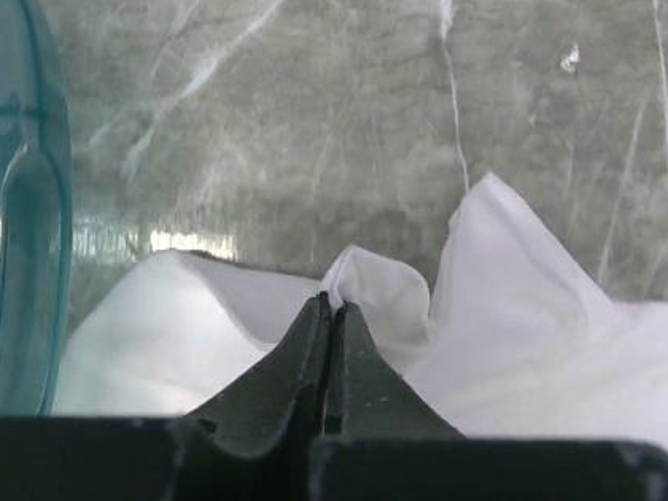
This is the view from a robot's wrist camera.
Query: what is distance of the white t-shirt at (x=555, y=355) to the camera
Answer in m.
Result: around 0.260m
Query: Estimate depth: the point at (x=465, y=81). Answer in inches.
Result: around 10.4in
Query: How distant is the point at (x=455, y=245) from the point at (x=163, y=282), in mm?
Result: around 119mm
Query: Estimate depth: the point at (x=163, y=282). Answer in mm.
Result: around 248mm
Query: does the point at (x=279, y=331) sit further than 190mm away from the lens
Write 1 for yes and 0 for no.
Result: 1
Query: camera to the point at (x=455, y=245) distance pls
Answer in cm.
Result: around 25.9cm
